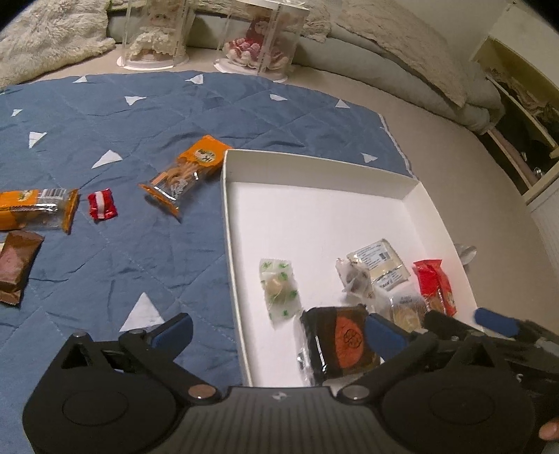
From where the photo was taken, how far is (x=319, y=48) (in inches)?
25.46

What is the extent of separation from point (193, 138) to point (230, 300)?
0.243m

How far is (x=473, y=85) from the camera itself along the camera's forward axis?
2.617ft

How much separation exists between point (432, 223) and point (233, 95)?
41.5cm

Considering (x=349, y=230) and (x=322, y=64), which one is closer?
(x=349, y=230)

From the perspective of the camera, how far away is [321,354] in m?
0.212

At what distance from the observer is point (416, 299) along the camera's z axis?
27.8 centimetres

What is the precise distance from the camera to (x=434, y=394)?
0.052 m

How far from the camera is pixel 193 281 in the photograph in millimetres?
245

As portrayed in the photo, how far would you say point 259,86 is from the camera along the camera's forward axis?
17.88 inches

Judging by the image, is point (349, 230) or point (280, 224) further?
point (349, 230)

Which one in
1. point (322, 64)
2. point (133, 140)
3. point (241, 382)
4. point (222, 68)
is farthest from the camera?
point (322, 64)

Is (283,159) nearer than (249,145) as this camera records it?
Yes

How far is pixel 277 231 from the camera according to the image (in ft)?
0.991

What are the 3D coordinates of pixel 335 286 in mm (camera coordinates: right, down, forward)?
(64, 35, 290)

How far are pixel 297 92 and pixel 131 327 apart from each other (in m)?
0.538

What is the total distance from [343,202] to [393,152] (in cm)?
25.7

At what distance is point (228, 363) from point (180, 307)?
6.8 cm

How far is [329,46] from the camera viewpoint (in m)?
0.648

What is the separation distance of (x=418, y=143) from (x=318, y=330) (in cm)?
67.3

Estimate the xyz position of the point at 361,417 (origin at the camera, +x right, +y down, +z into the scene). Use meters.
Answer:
(0.019, 0.038, 0.050)

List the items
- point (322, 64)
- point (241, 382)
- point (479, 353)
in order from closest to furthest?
point (479, 353) → point (241, 382) → point (322, 64)

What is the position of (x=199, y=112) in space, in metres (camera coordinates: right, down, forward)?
(-0.130, -0.232, 0.367)
